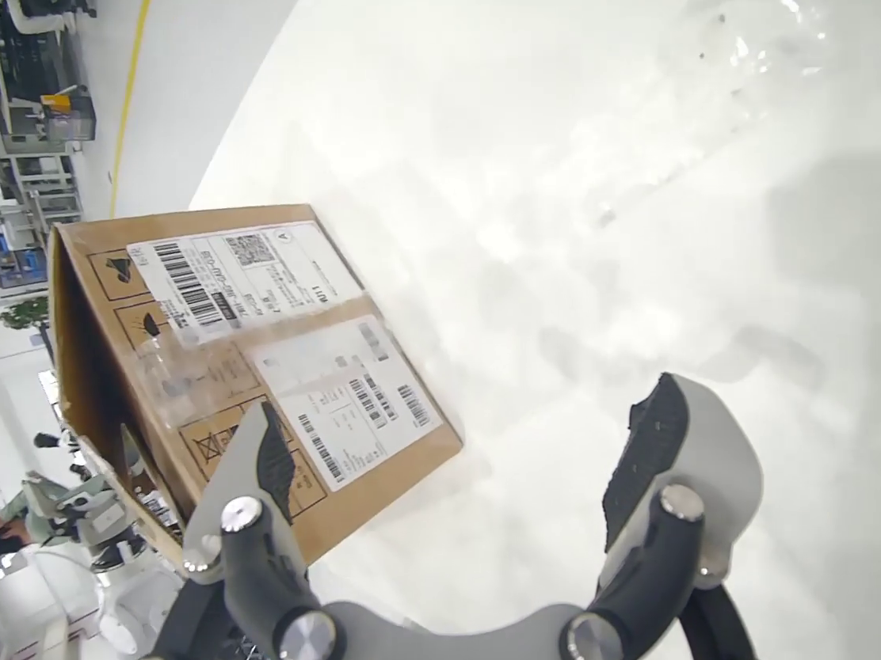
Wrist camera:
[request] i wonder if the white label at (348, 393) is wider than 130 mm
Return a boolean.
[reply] False
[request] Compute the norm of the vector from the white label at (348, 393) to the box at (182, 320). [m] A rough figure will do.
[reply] ~0.10 m.
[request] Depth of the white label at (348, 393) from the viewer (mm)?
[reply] ~248 mm.
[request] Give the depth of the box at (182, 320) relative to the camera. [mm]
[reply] ~213 mm.
